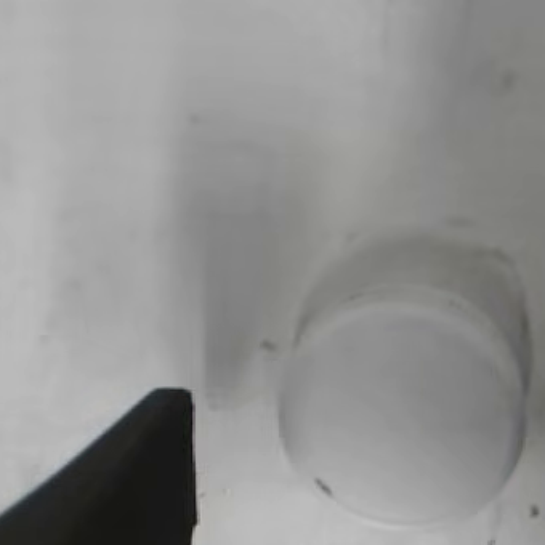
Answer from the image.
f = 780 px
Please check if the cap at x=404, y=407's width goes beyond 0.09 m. No
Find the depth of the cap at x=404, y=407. 0.122 m
